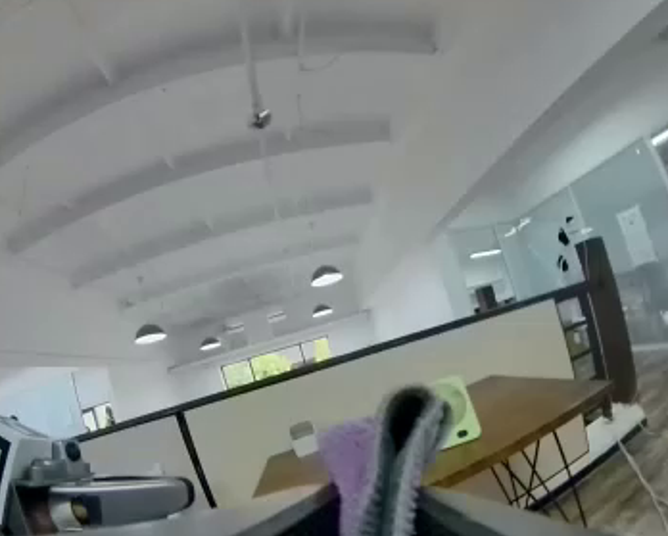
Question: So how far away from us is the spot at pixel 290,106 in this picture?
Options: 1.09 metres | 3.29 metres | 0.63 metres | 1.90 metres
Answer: 3.29 metres

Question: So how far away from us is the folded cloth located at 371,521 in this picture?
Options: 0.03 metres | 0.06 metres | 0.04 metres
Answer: 0.06 metres

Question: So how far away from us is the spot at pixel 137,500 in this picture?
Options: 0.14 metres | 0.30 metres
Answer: 0.14 metres

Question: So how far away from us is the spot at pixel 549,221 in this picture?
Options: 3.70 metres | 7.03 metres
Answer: 3.70 metres

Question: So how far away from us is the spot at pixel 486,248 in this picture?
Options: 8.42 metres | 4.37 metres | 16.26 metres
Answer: 4.37 metres

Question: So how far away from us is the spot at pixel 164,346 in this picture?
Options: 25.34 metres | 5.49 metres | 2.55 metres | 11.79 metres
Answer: 5.49 metres

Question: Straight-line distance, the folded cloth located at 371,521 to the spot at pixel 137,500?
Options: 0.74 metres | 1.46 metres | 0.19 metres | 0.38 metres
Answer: 0.19 metres

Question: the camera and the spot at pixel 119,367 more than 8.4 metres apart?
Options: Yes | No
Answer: No

